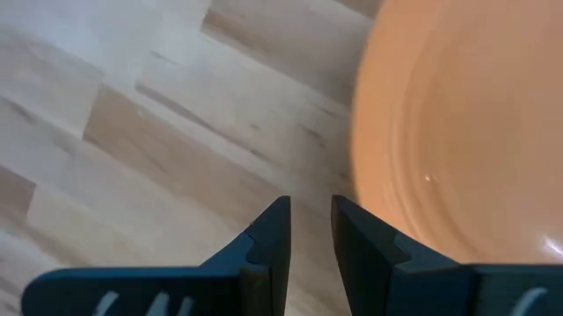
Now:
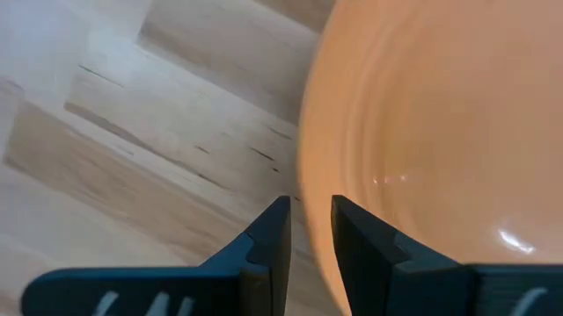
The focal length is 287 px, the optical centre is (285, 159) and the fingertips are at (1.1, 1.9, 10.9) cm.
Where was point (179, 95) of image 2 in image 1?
[237, 77]
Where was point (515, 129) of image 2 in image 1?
out of view
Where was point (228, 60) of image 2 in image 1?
[284, 44]
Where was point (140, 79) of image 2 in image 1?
[204, 64]
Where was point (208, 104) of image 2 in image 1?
[263, 85]
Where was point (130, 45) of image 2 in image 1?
[196, 33]
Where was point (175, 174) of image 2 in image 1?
[229, 150]
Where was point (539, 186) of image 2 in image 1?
out of view
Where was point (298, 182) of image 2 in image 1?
[350, 161]
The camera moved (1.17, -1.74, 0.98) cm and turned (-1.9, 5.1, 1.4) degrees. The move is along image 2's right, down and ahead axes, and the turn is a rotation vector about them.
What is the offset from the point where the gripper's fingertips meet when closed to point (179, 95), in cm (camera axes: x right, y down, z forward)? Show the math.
Match in image 1: (237, 77)
Lens distortion: small
With the camera's turn undone = (237, 77) rotated by (1.9, -5.1, -1.4) degrees = (207, 66)
Parallax in y = 66 − 95 = -29 px
Pixels from centre = 66 − 159 = -93 px
Depth = (focal length × move down − pixels from centre × move ahead) / parallax = (287 × (-1.74) − (-93) × 0.98) / (-29) = (-499.38 − (-91.14)) / (-29) = -408.24 / (-29) = 14.1 cm
Right of the camera = (x − centre x) × depth / focal length = (179 − 285) × 14.1 / 287 = -5.2 cm
Down from the camera = (y − centre y) × depth / focal length = (95 − 159) × 14.1 / 287 = -3.1 cm
From the fingertips = (right, down, depth) − fingertips = (-5.2, -3.1, 14.1) − (1.1, 1.9, 10.9) = (-6.3, -5.0, 3.2) cm
Would closing now pinch that exact spot? no
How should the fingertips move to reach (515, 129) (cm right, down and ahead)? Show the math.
Match in image 1: out of view, so can't triangulate
Depth ≈ 13.7 cm
Right of the camera = (x − centre x) × depth / focal length = (515 − 285) × 13.7 / 287 = 11.0 cm
Down from the camera = (y − centre y) × depth / focal length = (129 − 159) × 13.7 / 287 = -1.4 cm
From the fingertips = (right, down, depth) − fingertips = (11.0, -1.4, 13.7) − (1.1, 1.9, 10.9) = (9.9, -3.3, 2.8) cm
Would closing now pinch that exact spot? no
